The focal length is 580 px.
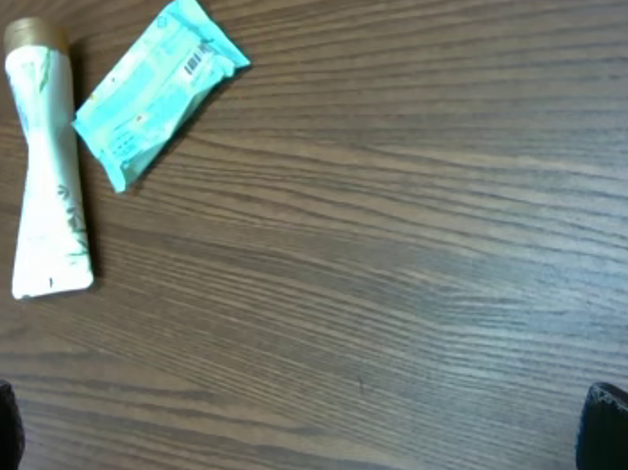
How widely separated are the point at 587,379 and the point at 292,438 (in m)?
0.158

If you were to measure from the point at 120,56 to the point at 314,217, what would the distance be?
0.741 feet

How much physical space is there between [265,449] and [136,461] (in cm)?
9.8

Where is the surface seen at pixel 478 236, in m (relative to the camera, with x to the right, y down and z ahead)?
(0.085, 0.001, 0.304)

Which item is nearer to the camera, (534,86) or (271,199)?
(534,86)

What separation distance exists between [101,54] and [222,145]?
0.159 meters

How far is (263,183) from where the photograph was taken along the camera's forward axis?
36.9 cm

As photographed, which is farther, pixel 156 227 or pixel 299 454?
pixel 156 227

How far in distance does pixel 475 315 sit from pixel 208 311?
0.544 feet

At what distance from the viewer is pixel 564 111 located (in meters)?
0.294

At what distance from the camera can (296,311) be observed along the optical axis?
344 millimetres

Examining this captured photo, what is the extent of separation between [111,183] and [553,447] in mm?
334

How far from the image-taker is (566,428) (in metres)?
0.273

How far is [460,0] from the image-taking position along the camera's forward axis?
1.080ft

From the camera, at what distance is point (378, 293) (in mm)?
324

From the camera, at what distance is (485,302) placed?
0.298 m

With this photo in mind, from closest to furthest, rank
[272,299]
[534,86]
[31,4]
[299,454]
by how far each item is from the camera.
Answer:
[534,86] → [299,454] → [272,299] → [31,4]

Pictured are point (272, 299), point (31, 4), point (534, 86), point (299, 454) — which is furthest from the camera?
point (31, 4)

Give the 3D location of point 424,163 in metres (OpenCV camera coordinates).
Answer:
(0.062, -0.040, 0.323)

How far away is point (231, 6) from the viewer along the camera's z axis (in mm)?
406

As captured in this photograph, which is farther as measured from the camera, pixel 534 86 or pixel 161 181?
pixel 161 181

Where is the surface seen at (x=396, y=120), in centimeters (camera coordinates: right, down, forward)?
(4.8, -6.7, 33.5)

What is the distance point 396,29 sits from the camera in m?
0.344
